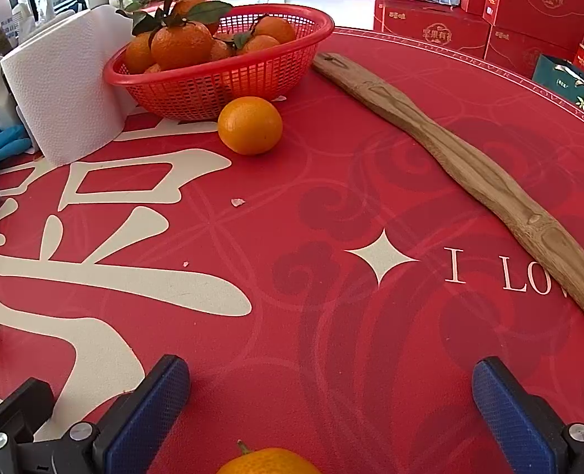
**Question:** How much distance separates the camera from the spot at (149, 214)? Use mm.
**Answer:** 170 millimeters

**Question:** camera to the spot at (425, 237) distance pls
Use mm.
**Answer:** 146 millimeters

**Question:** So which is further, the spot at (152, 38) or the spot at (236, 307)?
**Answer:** The spot at (152, 38)

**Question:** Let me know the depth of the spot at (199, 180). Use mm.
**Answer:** 183 millimeters

